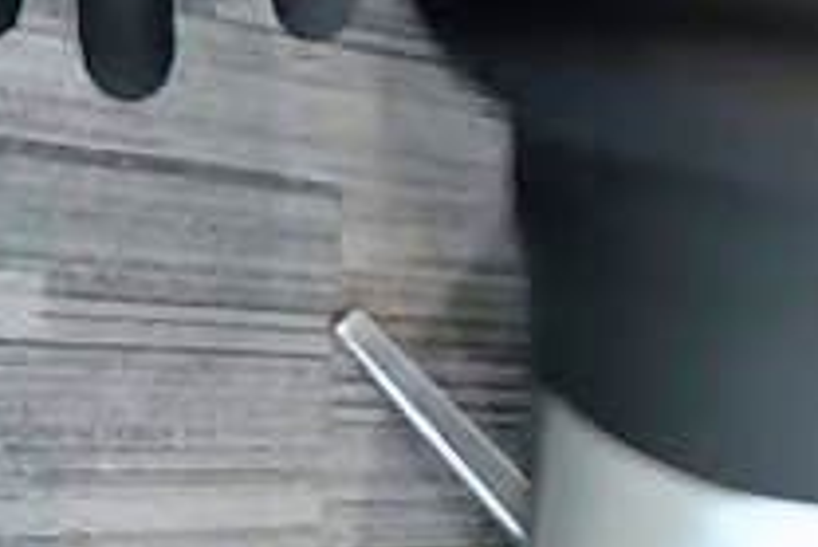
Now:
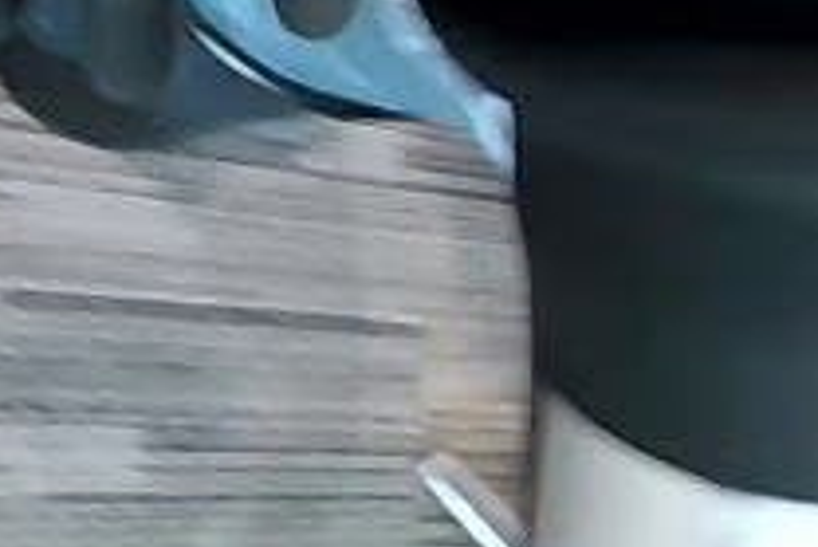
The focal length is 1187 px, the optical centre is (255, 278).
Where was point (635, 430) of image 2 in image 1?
on the gripper
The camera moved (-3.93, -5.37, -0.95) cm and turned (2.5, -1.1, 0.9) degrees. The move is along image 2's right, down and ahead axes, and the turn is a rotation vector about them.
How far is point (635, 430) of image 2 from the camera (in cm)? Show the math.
Same point in image 1: it moves with the camera, so can't triangulate
Estimated depth ≈ 7.2 cm
